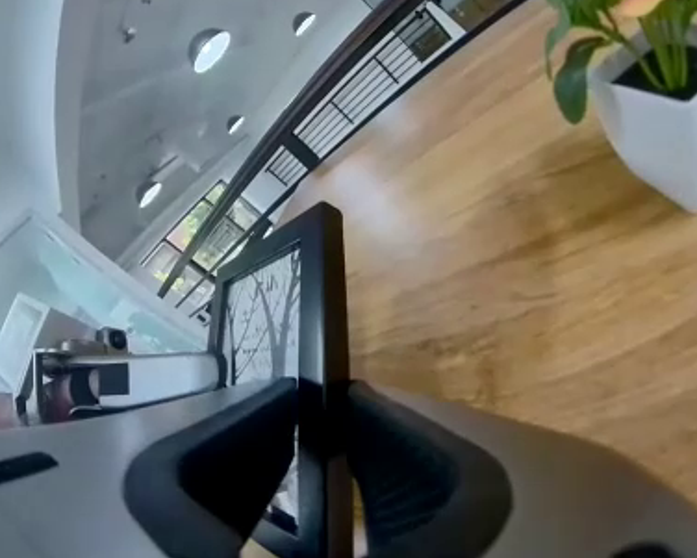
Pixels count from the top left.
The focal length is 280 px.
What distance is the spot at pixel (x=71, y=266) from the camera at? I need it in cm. around 182.3 cm
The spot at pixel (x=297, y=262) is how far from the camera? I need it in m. around 0.124 m
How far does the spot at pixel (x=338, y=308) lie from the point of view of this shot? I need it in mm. around 116 mm
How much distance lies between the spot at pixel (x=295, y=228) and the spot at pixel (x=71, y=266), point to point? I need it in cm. around 298.0 cm
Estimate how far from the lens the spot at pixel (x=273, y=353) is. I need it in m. around 0.127 m
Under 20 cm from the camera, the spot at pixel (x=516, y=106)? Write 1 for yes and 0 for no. 0
